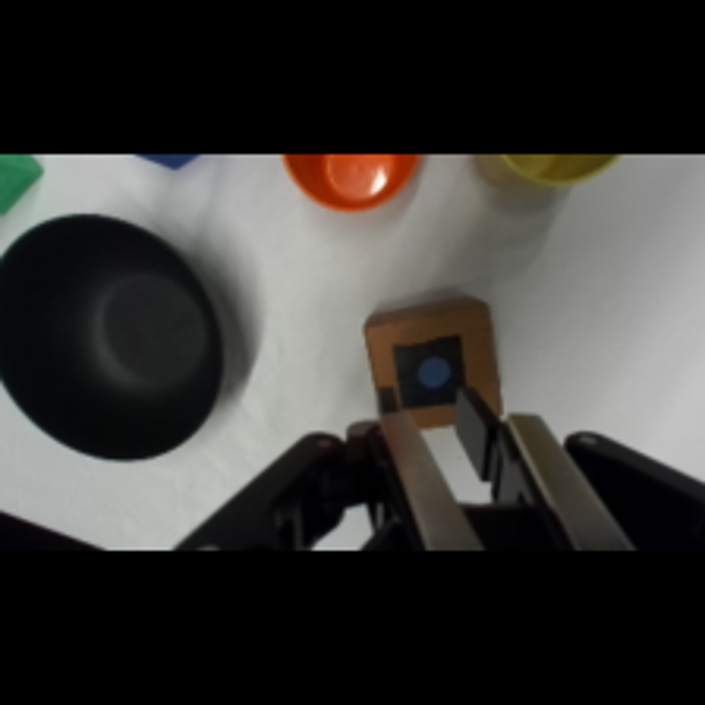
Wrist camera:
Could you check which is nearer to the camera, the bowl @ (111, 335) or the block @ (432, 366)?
The block is nearer the lens.

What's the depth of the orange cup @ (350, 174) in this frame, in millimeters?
About 270 mm from the camera.

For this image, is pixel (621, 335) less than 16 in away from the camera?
yes

